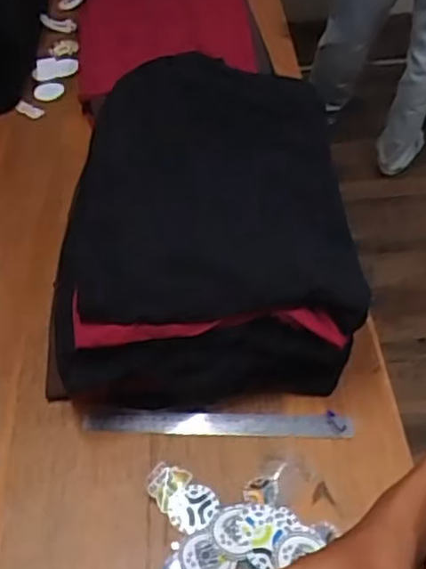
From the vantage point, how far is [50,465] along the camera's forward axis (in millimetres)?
783

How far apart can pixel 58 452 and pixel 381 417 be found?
38.8 centimetres

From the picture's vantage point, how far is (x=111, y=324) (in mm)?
726

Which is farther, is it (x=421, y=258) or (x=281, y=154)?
(x=421, y=258)

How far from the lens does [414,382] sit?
1.759m

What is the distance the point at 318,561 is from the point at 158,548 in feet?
1.313

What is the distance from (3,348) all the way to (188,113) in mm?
474

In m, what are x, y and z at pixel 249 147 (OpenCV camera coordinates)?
(0.053, -0.200, 0.985)

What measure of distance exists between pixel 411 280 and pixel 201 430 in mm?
1324

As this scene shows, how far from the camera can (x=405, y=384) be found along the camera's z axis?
5.762 feet

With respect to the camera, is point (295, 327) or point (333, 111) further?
point (333, 111)

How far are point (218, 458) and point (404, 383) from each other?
3.575 ft

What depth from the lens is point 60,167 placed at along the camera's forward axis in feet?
3.771

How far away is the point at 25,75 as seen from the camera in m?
1.313

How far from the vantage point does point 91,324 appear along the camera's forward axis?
0.723 metres

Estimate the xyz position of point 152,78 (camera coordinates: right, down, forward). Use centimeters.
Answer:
(-9.7, -32.8, 107.7)

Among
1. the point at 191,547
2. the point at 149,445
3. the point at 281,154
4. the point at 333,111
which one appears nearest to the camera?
the point at 191,547

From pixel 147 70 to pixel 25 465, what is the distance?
24.94 inches

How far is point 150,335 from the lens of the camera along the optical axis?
0.737 metres

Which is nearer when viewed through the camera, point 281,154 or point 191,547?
point 191,547

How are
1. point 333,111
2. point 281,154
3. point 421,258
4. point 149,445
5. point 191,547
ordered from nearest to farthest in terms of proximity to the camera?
point 191,547 < point 149,445 < point 281,154 < point 421,258 < point 333,111

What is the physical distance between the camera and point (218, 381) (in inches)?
31.05

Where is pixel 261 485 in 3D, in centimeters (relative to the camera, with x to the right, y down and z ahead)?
(5.5, 22.8, 75.8)
